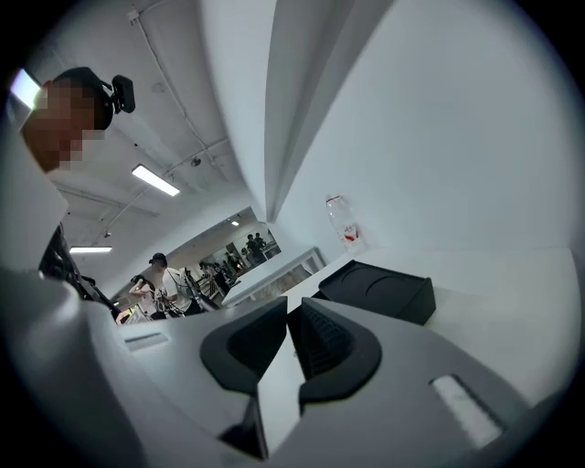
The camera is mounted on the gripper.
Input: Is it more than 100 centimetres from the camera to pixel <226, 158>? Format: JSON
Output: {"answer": true}
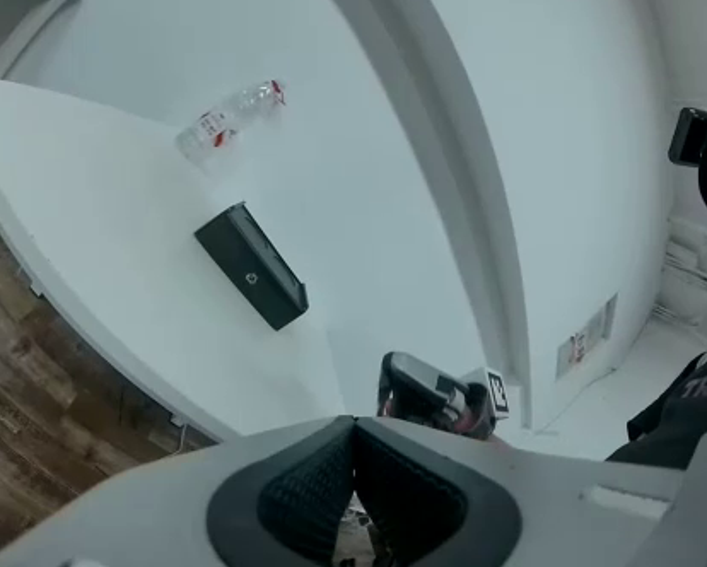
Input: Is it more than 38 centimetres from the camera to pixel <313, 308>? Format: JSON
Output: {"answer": true}
